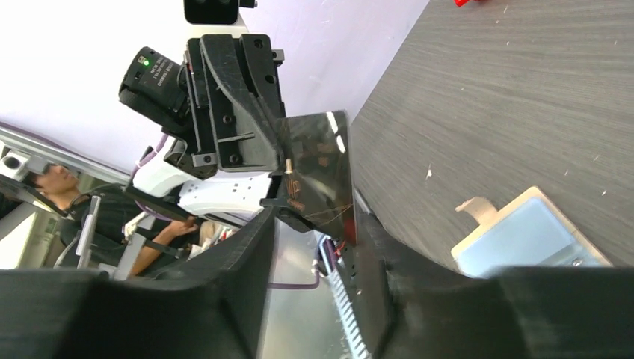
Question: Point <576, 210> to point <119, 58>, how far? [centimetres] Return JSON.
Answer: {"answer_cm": 73.9}

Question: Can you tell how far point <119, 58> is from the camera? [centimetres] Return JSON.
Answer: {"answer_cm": 61.7}

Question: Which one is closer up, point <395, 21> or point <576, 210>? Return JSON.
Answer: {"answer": "point <576, 210>"}

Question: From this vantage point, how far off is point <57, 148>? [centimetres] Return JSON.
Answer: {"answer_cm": 67.1}

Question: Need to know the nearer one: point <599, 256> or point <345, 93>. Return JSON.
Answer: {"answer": "point <599, 256>"}

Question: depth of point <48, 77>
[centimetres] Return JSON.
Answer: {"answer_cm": 61.2}

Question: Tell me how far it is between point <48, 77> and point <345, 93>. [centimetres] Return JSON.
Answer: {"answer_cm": 59.3}

